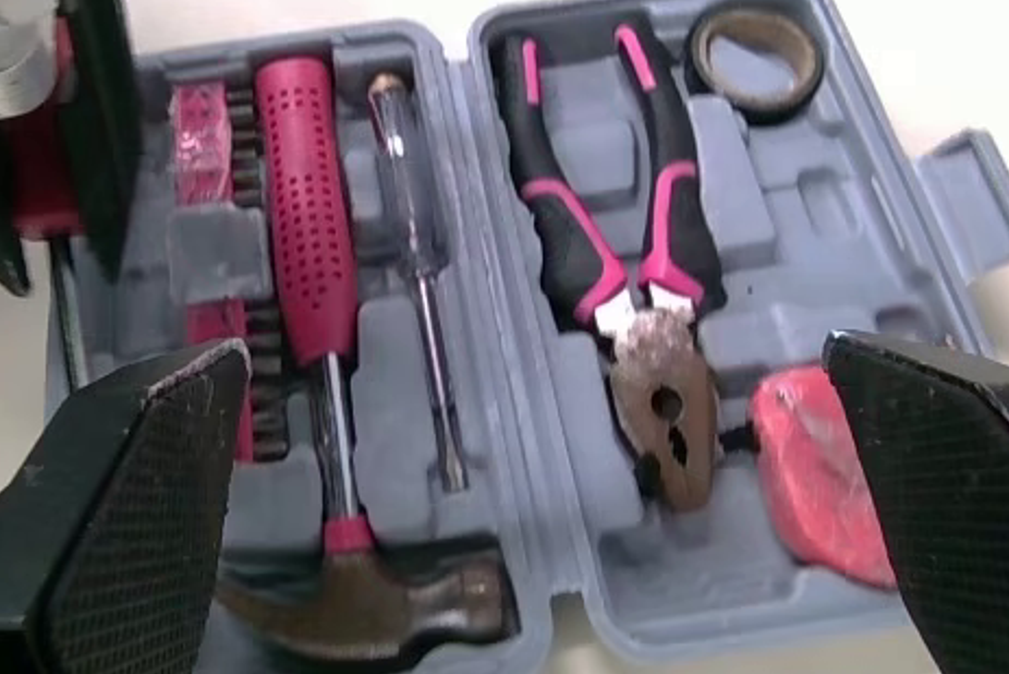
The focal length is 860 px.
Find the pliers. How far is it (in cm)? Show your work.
Position in the image: (663, 387)
Endpoints: (542, 284), (715, 249)
Size in pixels = sqrt((715 - 542)**2 + (284 - 249)**2) = 177 px
Physical size ~ 5.0 cm
Depth = focal length * physical size / size in pixels = 860 * 5.0 / 177 = 24.3 cm
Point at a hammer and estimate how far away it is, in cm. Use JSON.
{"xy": [367, 616], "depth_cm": 20.1}
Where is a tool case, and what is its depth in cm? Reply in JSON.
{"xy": [842, 234], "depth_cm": 24.4}
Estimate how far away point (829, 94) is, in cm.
26.5
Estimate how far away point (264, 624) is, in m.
0.20
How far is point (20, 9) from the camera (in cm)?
9.8
